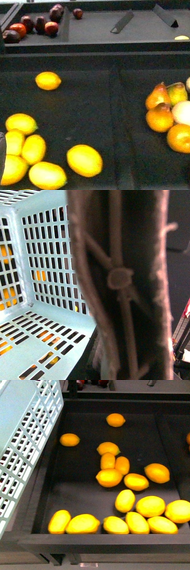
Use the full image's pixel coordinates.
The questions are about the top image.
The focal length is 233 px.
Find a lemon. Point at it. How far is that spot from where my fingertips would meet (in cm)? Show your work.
Where the fingertips would meet: at (100, 143), depth ≈ 10.0 cm
Lemon: at (84, 160), depth ≈ 51.0 cm
Forward = object depth - fingertip depth = 51.0 - 10.0 = 41.0 cm
Right of the fingertips ≈ -0.2 cm
Down from the fingertips ≈ 13.1 cm
Straight-line distance = √(forward² + right² + down²) = √(41.0² + (-0.2)² + 13.1²) = 43.0 cm
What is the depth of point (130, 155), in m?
0.518
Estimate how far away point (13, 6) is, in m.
1.630
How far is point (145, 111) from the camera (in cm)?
72.9
